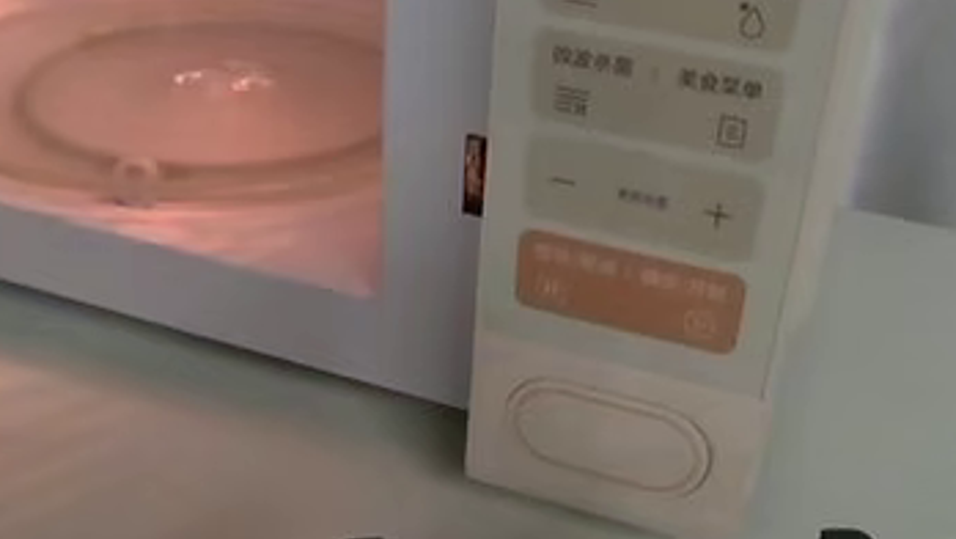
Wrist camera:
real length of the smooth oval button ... 5.6 cm
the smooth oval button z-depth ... 29.1 cm
